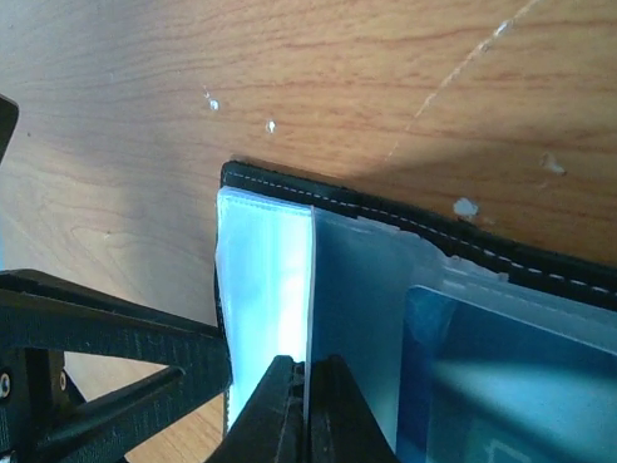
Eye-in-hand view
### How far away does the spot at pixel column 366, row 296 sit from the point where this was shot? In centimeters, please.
~11.3 centimeters

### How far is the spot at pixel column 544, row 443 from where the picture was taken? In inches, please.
~3.4 inches

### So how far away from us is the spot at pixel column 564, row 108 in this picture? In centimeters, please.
~7.7 centimeters

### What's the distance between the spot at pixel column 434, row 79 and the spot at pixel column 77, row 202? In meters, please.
~0.260 meters

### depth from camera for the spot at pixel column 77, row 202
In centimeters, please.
~29.5 centimeters

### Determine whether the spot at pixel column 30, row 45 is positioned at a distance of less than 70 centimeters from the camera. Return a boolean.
true

